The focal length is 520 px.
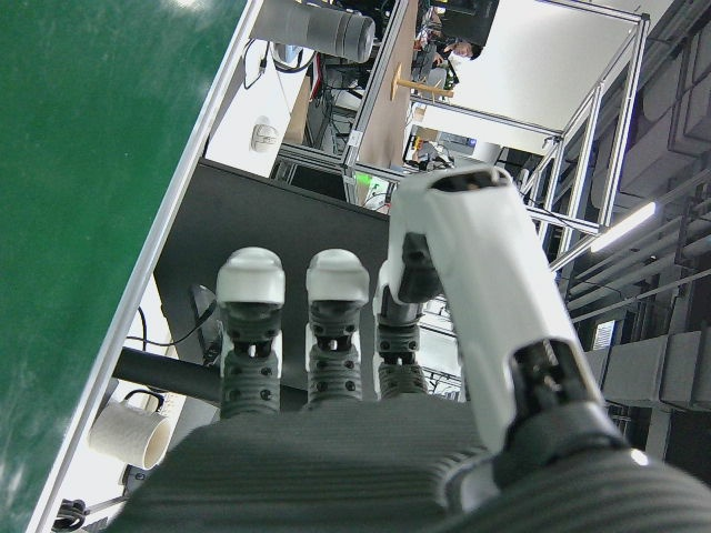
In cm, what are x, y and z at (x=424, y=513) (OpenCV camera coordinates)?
(1.2, 4.2, 9.0)

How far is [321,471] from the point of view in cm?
9.9

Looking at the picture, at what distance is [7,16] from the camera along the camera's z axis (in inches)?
7.10

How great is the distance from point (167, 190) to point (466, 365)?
0.213 meters

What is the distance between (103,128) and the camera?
0.734 feet

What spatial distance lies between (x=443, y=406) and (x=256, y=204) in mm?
413

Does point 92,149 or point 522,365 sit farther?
point 92,149

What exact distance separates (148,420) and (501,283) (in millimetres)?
811

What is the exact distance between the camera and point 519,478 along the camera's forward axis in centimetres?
8.8

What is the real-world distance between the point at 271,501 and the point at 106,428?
795 mm

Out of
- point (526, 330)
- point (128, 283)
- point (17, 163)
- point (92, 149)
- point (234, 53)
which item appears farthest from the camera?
point (234, 53)

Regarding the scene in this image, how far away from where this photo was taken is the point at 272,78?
111.8cm

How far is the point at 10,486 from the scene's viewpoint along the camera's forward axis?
220mm

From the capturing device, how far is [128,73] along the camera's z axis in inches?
9.06

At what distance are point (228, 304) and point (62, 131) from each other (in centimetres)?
9.7

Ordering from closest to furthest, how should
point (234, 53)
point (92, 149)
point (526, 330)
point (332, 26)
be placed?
1. point (526, 330)
2. point (92, 149)
3. point (234, 53)
4. point (332, 26)

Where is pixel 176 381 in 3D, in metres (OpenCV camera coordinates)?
(-0.217, 0.133, 0.617)

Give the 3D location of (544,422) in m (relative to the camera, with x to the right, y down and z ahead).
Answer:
(0.033, 0.027, 0.090)

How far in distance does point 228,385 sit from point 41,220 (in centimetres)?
10.0

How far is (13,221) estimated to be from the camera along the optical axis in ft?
0.637

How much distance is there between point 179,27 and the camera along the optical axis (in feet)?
0.833

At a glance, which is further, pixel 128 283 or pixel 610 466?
pixel 128 283

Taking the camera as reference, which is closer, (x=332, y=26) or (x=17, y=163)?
(x=17, y=163)
